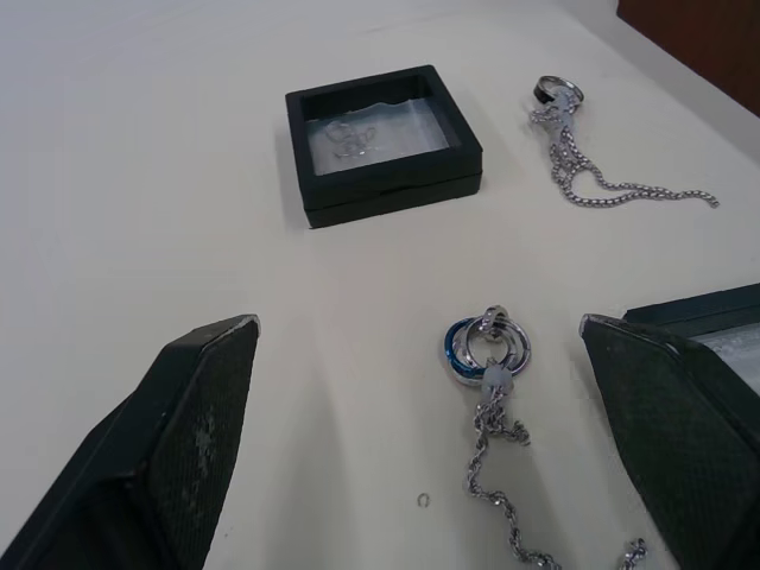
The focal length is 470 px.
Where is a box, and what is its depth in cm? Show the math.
Location: (360, 190)
Edge pixels: (295, 162), (467, 126)
Size in pixels = sqrt((467 - 295)^2 + (162 - 126)^2) = 176 px
Physical size: about 6.8 cm
Distance from the camera = focal length * physical size / size in pixels = 470 * 6.8 / 176 = 18.2 cm
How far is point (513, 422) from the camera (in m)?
0.12
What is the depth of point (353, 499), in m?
0.12
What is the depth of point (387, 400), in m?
0.13
